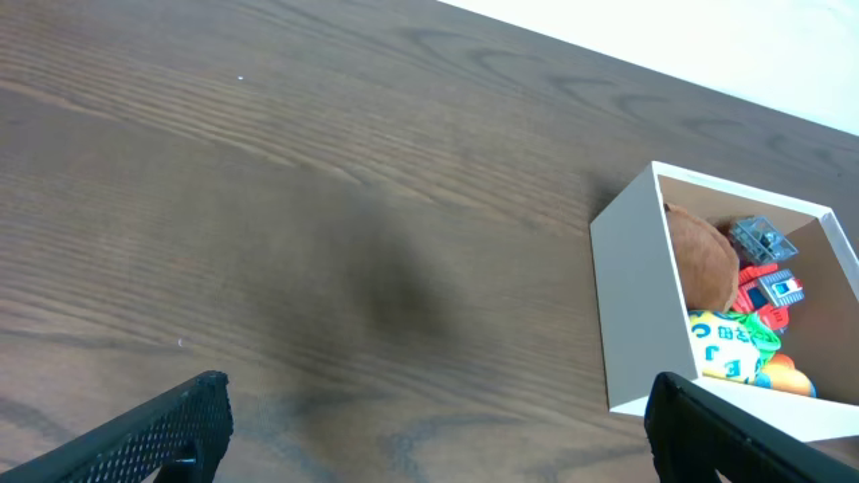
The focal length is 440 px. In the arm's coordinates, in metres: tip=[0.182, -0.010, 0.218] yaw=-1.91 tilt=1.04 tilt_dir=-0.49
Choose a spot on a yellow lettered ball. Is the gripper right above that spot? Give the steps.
Yellow lettered ball: at (726, 353)
Where the gripper would land: (342, 477)
Gap right in the picture: about 0.252 m
Gap up in the picture: about 0.076 m
Picture right, in the arm's axes = (cos(yaw), sin(yaw)) = (cos(-1.91), sin(-1.91)) = (-0.333, -0.943)
Picture up, in the arm's axes = (-sin(yaw), cos(yaw)) = (0.943, -0.333)
Move = gap right * picture right + gap up * picture up = 0.252 * (-0.333, -0.943) + 0.076 * (0.943, -0.333) = (-0.012, -0.263) m
Goal = tip + move = (0.182, -0.010) + (-0.012, -0.263) = (0.170, -0.273) m
Length of the move = sqrt((-0.012)^2 + (-0.263)^2) = 0.263 m
Lined up (within 0.02 m)? 0.263 >= 0.02, so no
